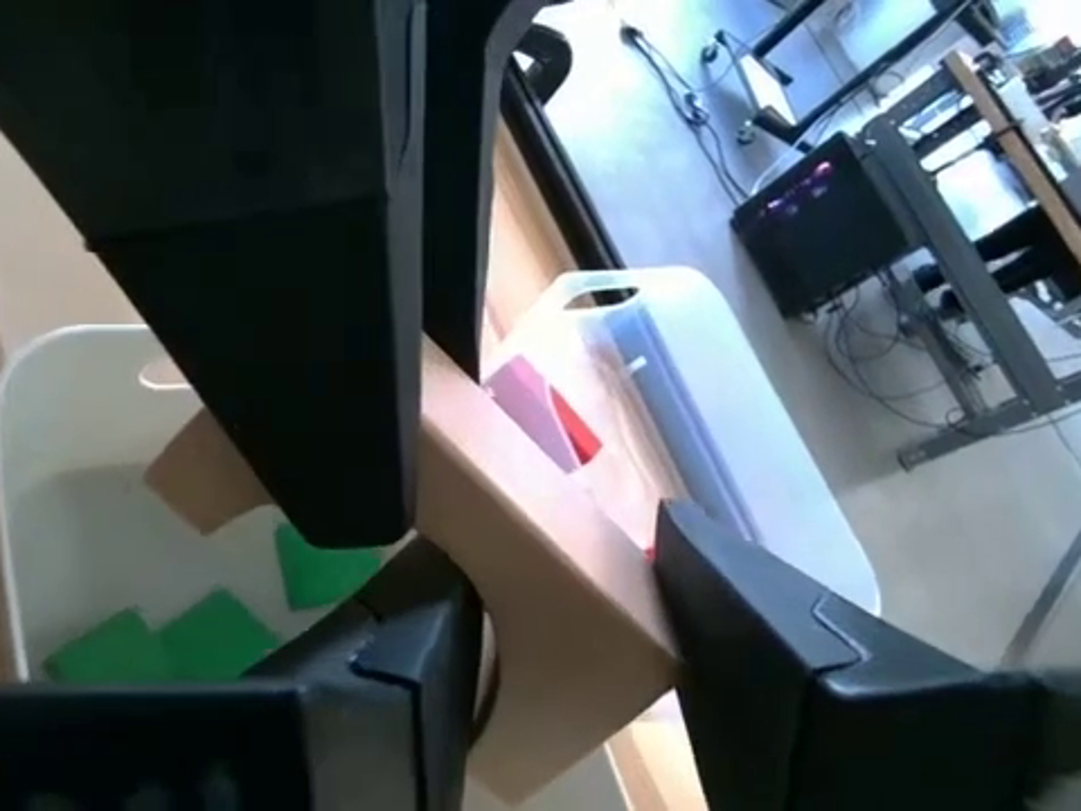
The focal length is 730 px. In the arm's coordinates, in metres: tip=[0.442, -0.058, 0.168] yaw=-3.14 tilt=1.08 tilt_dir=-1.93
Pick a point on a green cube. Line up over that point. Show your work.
Green cube: at (215, 640)
Where the gripper would land: (574, 531)
Error right in the image: about -0.013 m
Error up in the image: about 0.023 m (measured parallel to the ground, though from here the point appears below the landing spot)
Image right, in the arm's axes = (cos(yaw), sin(yaw)) = (cos(-3.14), sin(-3.14)) = (-1.000, -0.002)
Image up, in the arm's axes = (-sin(yaw), cos(yaw)) = (0.002, -1.000)
Move = error right * image right + error up * image up = -0.013 * (-1.000, -0.002) + 0.023 * (0.002, -1.000) = (0.013, -0.023) m
Target = tip + move = (0.442, -0.058) + (0.013, -0.023) = (0.455, -0.081) m
Distance to move = sqrt(0.013^2 + (-0.023)^2) = 0.026 m
Lined up to begin with (within 0.02 m)? 0.026 >= 0.02, so no
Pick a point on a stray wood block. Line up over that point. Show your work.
Stray wood block: at (550, 562)
Where the gripper would land: (574, 531)
Error right in the image: about -0.014 m
Error up in the image: about -0.012 m
Image right, in the arm's axes = (cos(yaw), sin(yaw)) = (cos(-3.14), sin(-3.14)) = (-1.000, -0.002)
Image up, in the arm's axes = (-sin(yaw), cos(yaw)) = (0.002, -1.000)
Move = error right * image right + error up * image up = -0.014 * (-1.000, -0.002) + (-0.012) * (0.002, -1.000) = (0.014, 0.012) m
Target = tip + move = (0.442, -0.058) + (0.014, 0.012) = (0.456, -0.046) m
Distance to move = sqrt(0.014^2 + 0.012^2) = 0.018 m
Lined up to begin with (within 0.02 m)? 0.018 < 0.02, so yes
